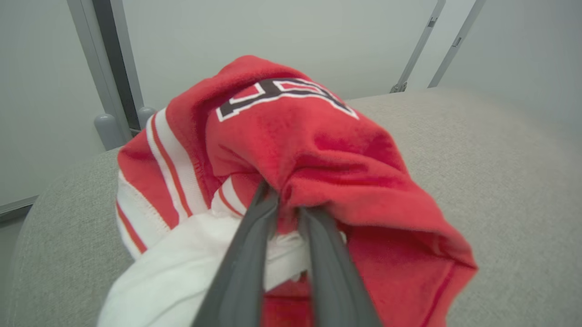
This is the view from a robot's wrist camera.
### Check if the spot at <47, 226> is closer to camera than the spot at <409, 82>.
yes

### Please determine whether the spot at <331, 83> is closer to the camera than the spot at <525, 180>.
no

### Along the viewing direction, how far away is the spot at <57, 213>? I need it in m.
Close to 0.177 meters.

